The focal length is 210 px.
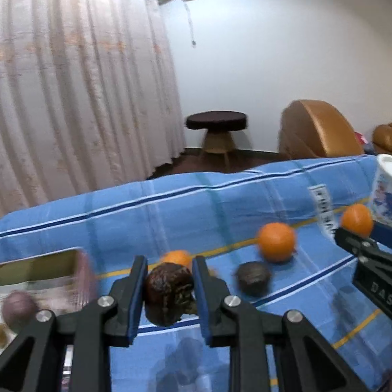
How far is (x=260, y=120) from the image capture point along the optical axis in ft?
7.243

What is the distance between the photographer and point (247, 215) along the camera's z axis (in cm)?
24.6

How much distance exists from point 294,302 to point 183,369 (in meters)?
0.122

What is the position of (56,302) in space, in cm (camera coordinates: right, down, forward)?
(-15.6, 12.2, 17.4)

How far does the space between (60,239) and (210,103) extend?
2.324m

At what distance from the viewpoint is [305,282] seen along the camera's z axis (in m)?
0.187

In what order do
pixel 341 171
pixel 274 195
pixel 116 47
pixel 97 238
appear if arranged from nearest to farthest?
pixel 97 238
pixel 274 195
pixel 341 171
pixel 116 47

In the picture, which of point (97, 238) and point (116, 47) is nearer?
point (97, 238)

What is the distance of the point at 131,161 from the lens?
157.9cm

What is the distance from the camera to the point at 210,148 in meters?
1.961

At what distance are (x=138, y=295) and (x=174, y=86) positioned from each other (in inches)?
94.45

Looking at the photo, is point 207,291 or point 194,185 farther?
point 194,185

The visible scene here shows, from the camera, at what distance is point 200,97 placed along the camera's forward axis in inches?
86.76

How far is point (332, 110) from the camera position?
1031 mm

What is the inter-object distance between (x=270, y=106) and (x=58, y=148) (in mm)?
2115

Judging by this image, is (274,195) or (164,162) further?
(164,162)

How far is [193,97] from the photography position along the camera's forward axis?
2.220 m

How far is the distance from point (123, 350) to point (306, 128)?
141.6 cm

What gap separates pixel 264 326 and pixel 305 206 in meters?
0.228

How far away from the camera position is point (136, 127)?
159.4 centimetres

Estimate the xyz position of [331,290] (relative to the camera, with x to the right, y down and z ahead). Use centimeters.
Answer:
(15.1, 9.6, 17.1)

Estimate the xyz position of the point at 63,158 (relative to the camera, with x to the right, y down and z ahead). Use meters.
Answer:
(-0.731, -0.226, 0.979)

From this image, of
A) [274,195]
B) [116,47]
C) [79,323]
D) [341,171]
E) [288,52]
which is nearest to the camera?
[79,323]
